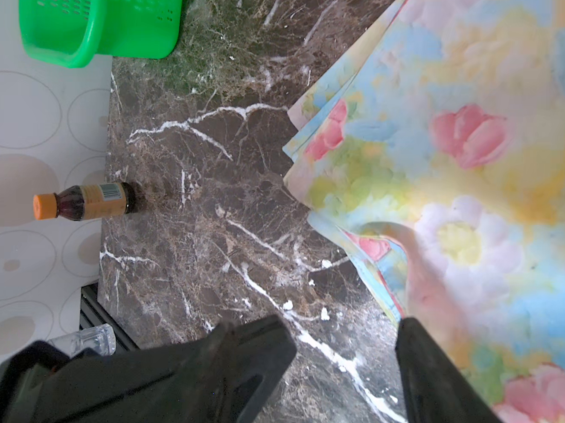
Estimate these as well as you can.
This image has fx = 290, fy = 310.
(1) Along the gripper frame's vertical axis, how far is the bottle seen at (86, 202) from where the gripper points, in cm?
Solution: 10.8 cm down
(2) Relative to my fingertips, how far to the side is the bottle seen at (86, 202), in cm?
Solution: 29.2 cm to the left
